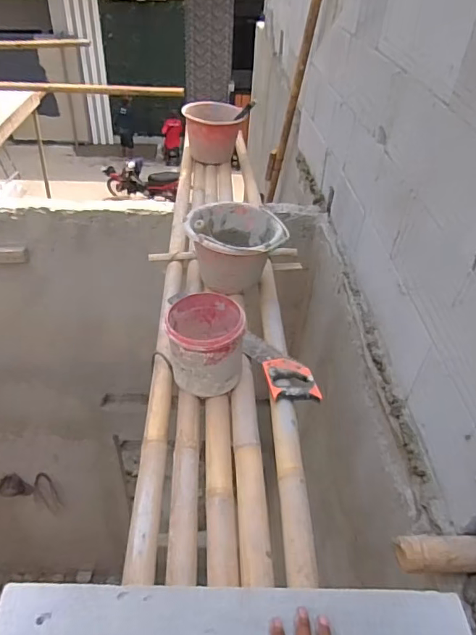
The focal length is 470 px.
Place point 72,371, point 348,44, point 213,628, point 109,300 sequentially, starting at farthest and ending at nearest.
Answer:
point 72,371 → point 109,300 → point 348,44 → point 213,628

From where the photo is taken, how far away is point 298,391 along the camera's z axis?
3.743 ft

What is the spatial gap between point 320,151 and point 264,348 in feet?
3.704

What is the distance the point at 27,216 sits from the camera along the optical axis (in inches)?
73.43

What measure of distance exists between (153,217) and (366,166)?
2.829 feet

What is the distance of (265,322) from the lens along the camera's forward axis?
4.592 feet

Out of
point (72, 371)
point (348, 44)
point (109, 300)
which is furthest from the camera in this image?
point (72, 371)

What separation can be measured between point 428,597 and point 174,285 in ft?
3.625

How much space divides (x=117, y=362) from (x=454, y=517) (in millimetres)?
1867

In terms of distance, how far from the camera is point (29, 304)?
2229 mm

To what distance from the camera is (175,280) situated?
1524mm

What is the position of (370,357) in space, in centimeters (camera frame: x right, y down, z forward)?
(36.0, 11.1, 131.5)

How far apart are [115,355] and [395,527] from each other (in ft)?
5.588

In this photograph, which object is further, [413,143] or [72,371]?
[72,371]

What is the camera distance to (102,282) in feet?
7.036

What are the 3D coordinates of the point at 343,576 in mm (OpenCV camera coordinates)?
(355, 874, 1597)

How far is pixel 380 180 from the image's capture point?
1387 millimetres

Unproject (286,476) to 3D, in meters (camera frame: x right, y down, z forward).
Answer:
(0.100, 0.332, 0.986)

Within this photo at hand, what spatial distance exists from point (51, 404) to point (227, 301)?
1948 mm

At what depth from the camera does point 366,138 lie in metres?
1.508

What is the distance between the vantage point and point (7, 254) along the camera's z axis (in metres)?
1.945

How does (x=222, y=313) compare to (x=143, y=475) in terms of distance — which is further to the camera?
(x=222, y=313)
